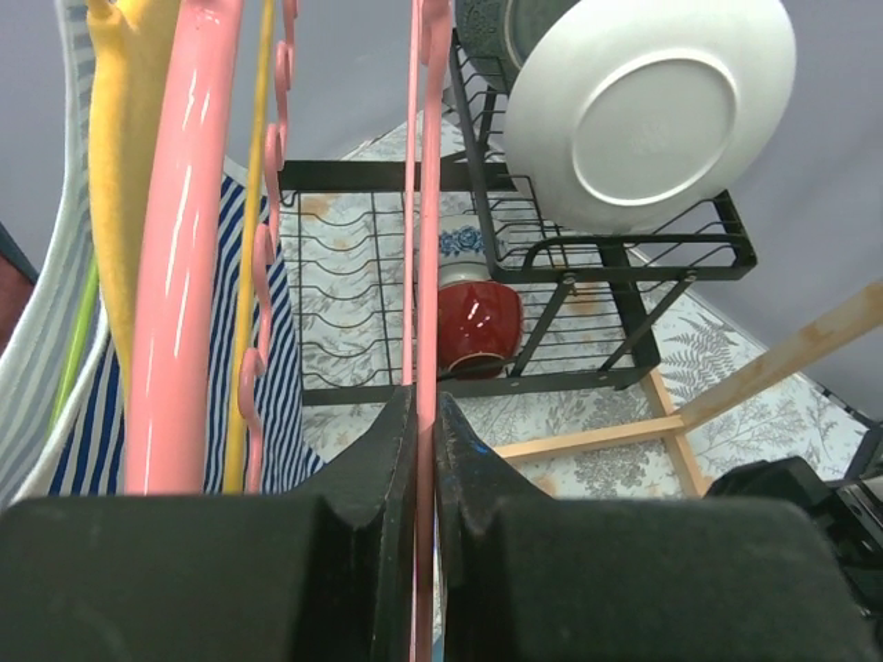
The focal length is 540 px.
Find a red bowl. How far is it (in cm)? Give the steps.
Location: (479, 313)
Opposite edges: (480, 282), (480, 366)
Apparent span = 366 - 282 = 84 px
Physical span ≈ 8.1 cm
Distance = focal length · physical span / apparent span = 540 · 8.1 / 84 = 52.1 cm
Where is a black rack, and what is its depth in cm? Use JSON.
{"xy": [596, 295], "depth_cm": 66.5}
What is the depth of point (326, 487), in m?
0.081
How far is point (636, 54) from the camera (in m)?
0.330
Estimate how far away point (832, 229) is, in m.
0.560
